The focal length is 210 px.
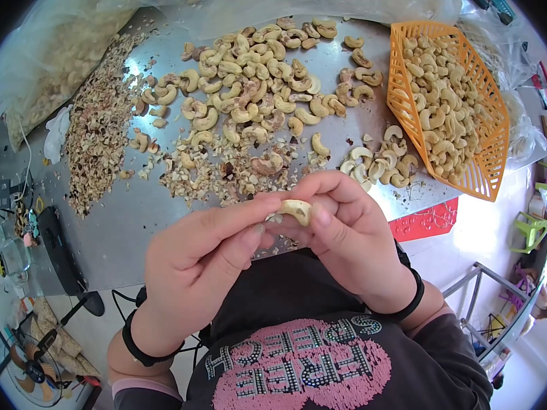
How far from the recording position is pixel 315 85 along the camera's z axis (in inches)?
7.60

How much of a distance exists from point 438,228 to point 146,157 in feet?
2.250

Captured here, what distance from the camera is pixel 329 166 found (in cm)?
21.2

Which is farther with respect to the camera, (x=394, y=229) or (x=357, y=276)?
(x=394, y=229)

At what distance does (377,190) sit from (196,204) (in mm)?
202

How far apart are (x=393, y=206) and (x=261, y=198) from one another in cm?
18.2

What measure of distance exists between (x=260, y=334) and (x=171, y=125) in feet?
0.832

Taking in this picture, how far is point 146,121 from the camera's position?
0.200 metres

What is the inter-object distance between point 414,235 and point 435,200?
0.985ft

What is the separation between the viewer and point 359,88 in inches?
7.40

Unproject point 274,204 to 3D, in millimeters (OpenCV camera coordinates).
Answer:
(0, 0, 122)

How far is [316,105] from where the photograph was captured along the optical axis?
19.1cm

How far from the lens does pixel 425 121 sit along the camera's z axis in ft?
0.560

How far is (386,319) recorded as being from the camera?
187mm

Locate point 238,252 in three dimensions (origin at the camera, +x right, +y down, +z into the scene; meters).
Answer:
(-0.021, 0.028, 0.120)

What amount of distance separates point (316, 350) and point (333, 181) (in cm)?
15.7

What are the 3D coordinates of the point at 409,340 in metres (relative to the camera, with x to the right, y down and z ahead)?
(0.143, 0.139, 0.151)

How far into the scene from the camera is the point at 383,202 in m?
0.222

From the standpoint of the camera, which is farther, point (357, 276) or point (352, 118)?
point (352, 118)

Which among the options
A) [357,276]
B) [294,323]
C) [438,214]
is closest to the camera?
[357,276]

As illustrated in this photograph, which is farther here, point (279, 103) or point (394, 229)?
point (394, 229)

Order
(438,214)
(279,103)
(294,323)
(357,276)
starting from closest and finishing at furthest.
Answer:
(357,276)
(279,103)
(294,323)
(438,214)

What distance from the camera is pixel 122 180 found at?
21.1 cm
